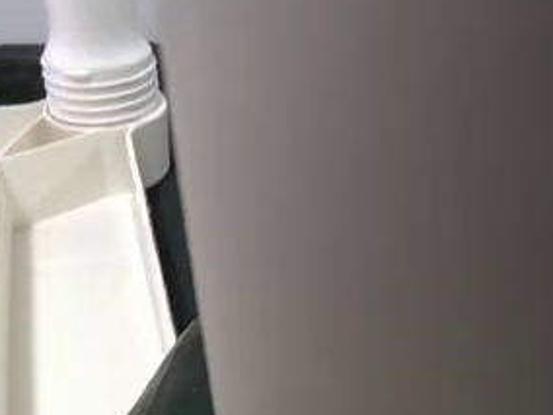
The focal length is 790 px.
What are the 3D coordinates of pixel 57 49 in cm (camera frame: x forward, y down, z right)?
(32.1, -6.1, -8.4)

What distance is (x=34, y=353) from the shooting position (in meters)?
0.253

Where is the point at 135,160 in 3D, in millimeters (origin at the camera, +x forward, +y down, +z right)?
(318, -18, -54)

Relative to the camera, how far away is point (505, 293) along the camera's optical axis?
0.047 metres

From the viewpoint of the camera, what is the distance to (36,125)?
32.3cm

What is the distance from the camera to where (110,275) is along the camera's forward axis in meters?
0.289

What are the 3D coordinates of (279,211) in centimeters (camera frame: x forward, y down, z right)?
(5.4, 0.0, 0.0)

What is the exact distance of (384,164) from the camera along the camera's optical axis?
4.7cm

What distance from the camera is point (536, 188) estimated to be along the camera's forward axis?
0.044 metres

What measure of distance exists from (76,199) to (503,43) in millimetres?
298

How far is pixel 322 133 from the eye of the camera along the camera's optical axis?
0.049 m

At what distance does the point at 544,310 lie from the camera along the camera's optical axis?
4.6 centimetres

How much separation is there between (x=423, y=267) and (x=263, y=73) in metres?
0.016

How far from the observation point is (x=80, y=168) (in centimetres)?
32.3
